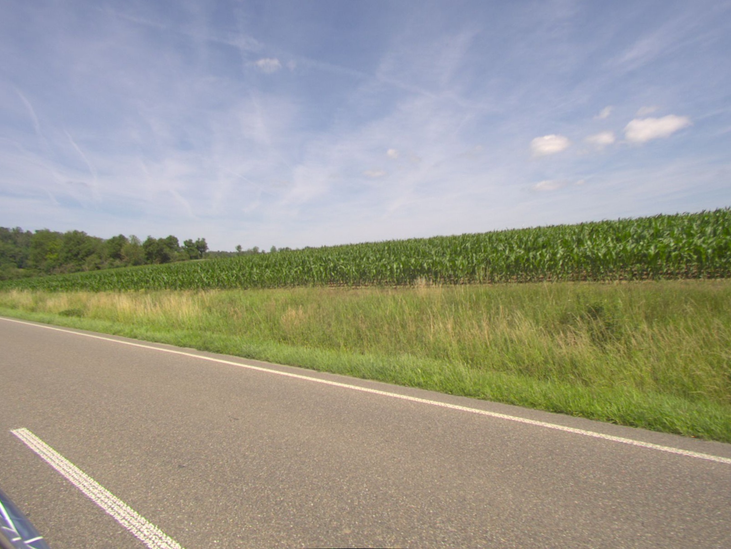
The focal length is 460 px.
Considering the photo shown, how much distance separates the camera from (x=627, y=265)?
34.4ft

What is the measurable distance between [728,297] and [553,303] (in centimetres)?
269

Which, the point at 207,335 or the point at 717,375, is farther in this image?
the point at 207,335

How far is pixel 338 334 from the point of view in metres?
10.7

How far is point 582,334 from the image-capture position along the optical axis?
799 centimetres

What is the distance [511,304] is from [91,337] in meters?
11.3

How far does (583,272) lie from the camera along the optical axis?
42.3 feet

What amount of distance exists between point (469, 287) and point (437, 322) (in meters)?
2.01

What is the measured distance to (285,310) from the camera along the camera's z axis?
43.7 ft

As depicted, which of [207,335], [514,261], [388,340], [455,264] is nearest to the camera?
[388,340]

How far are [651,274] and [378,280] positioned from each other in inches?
286

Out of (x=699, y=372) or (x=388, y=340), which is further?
(x=388, y=340)

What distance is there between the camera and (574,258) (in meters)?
11.4

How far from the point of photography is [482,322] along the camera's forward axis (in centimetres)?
895

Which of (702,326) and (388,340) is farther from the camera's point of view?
(388,340)

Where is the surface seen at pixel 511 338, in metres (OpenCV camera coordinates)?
(2.59, 1.11, 8.19)

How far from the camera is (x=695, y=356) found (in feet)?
21.3

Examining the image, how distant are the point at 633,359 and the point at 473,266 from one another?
542 cm

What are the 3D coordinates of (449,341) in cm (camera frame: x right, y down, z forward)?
(154, 120, 841)

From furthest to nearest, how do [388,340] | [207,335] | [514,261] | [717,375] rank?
[514,261], [207,335], [388,340], [717,375]

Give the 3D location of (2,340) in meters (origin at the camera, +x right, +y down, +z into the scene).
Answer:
(-9.92, 1.75, 12.28)

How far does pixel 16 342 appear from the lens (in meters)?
11.8

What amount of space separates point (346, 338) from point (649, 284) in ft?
20.2
